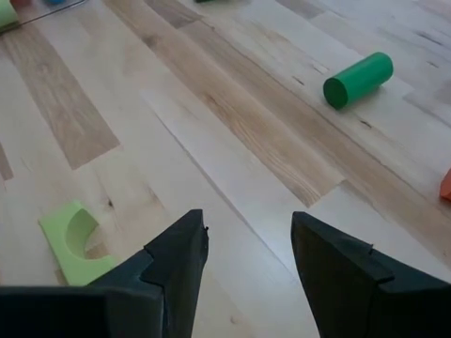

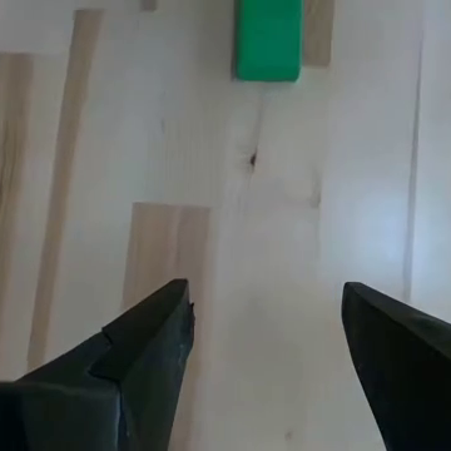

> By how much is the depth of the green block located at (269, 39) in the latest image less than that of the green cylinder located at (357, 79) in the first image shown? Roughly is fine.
3 inches
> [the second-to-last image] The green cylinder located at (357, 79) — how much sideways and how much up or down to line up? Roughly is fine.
right by 4 inches and up by 1 inch
